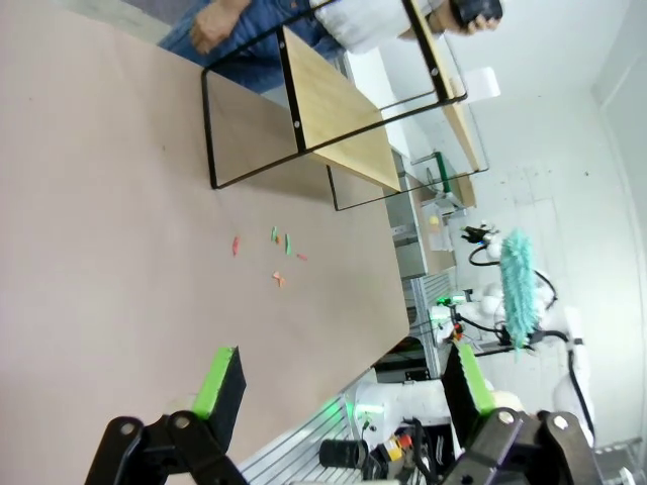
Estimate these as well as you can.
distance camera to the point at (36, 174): 27.6 centimeters
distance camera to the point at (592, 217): 300.9 centimeters
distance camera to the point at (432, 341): 199.3 centimeters
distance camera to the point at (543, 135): 324.3 centimeters
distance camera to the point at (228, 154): 55.3 centimeters
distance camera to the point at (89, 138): 33.7 centimeters
